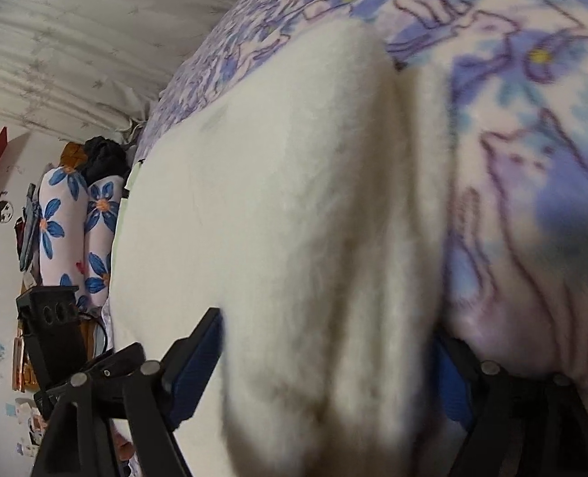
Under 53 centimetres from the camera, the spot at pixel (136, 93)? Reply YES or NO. NO
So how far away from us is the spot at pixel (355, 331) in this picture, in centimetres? about 7.7 centimetres
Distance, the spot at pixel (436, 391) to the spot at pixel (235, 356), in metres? about 0.071 metres
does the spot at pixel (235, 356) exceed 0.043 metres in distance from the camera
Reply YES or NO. YES
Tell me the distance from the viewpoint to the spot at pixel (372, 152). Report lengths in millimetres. about 91 millimetres
